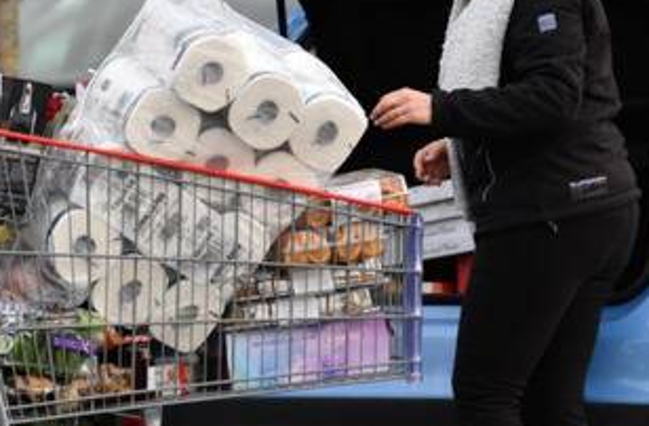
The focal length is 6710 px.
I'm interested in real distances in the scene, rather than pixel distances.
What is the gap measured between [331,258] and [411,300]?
30 centimetres

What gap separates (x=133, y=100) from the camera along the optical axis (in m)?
12.9

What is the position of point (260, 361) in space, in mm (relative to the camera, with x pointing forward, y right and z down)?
(13266, -127, 294)

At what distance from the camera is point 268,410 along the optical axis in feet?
49.4

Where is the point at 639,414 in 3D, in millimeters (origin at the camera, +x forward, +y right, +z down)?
(14578, 685, 438)

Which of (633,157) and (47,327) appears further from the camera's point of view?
(633,157)

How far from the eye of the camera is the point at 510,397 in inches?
566

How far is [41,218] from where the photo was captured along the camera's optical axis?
12.7 m

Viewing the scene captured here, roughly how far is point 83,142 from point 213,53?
36 cm

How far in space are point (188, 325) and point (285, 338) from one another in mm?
357

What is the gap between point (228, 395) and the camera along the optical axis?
1316 cm

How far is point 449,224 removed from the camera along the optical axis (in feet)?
50.7

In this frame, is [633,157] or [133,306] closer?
[133,306]

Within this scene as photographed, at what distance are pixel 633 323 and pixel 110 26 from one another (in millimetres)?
11378

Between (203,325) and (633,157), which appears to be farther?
(633,157)

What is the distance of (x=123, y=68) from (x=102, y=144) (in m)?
0.36

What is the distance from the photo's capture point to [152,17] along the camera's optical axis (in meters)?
13.5

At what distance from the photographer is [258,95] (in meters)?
13.1

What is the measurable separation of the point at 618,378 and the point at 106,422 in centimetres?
597

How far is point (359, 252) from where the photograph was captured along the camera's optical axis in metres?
13.5

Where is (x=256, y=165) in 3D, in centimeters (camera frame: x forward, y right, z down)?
(1317, -13, -9)
